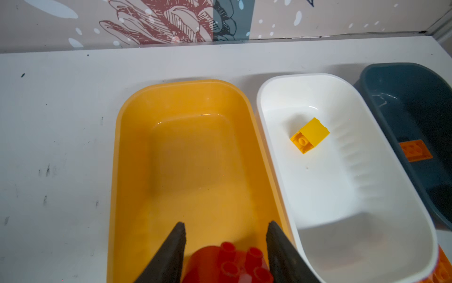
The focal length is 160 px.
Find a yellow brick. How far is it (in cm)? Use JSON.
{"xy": [310, 134], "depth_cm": 23.7}
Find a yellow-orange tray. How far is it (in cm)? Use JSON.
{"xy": [190, 159], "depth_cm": 23.5}
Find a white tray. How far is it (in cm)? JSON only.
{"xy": [342, 196], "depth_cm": 23.8}
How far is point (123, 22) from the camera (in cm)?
30.6
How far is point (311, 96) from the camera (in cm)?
28.3
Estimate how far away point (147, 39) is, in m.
0.341
